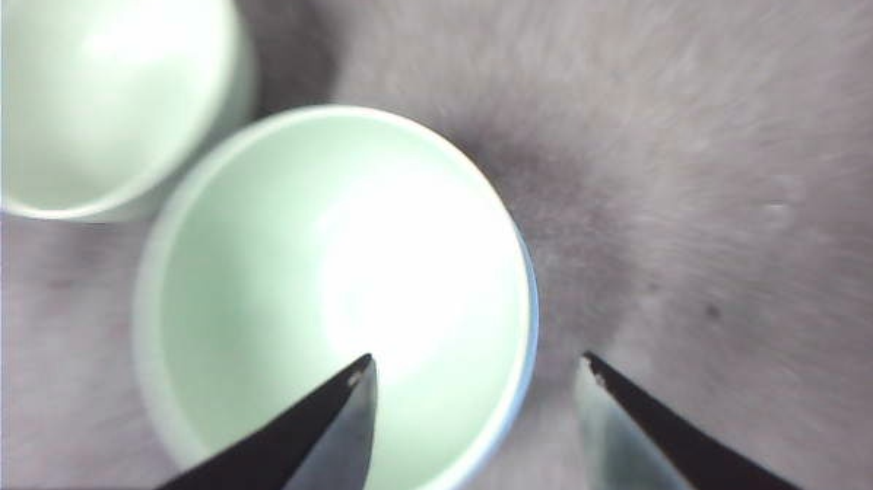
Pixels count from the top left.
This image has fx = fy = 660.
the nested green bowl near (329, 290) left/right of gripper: left
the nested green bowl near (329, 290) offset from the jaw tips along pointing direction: 13 centimeters
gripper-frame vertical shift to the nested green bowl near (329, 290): 4 centimeters down
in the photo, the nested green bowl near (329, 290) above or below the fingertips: above
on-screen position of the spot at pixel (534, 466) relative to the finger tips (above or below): below
